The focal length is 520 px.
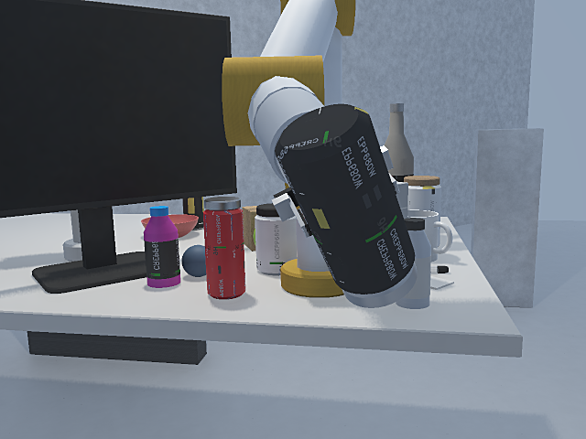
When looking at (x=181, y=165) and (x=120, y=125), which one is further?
(x=181, y=165)

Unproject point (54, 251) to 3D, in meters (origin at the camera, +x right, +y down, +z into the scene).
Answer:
(-0.523, 0.069, 1.150)

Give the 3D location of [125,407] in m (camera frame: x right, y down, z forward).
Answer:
(-0.618, 0.696, 1.939)

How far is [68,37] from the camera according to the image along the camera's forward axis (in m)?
0.877

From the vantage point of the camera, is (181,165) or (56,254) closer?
(181,165)

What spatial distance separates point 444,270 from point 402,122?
0.367 metres

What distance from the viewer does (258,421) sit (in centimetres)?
183.0

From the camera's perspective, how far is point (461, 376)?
6.953ft

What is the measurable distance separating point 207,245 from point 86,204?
28.3cm

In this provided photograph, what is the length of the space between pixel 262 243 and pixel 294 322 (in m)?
0.240

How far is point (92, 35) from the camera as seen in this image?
89.9cm

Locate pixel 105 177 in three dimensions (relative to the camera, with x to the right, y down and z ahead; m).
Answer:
(-0.337, -0.075, 0.944)

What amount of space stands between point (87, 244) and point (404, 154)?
2.156 feet

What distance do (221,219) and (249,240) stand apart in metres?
0.348

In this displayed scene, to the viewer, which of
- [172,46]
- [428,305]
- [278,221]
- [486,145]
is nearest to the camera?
[428,305]

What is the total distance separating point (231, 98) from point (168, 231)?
37.9cm

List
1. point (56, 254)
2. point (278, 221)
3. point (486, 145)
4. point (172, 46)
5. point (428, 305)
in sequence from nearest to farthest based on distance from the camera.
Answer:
point (428, 305) < point (278, 221) < point (172, 46) < point (56, 254) < point (486, 145)

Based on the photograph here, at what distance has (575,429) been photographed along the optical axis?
1740mm

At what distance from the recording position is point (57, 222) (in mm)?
1501

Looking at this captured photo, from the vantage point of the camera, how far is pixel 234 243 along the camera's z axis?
78.8 centimetres

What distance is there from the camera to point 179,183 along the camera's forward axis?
1.027 meters

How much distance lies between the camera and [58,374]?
7.258 ft

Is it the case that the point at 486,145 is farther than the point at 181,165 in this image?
Yes
